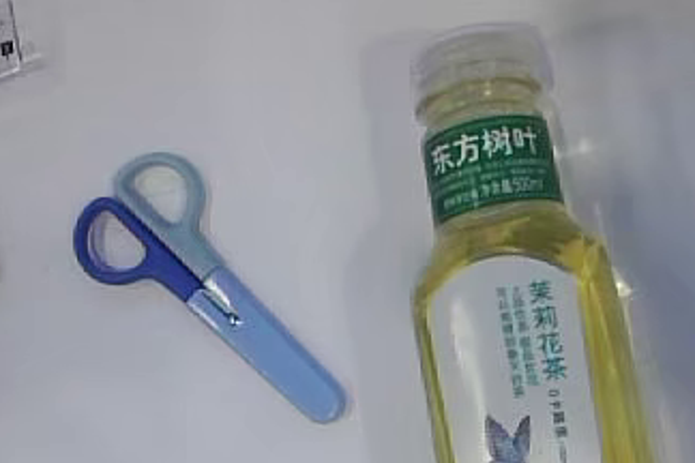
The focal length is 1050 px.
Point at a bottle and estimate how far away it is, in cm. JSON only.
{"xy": [524, 346], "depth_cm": 29.0}
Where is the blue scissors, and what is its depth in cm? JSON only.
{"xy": [181, 260], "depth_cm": 37.9}
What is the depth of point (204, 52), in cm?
39.3
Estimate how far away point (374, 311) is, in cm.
36.6
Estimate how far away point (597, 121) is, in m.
0.36
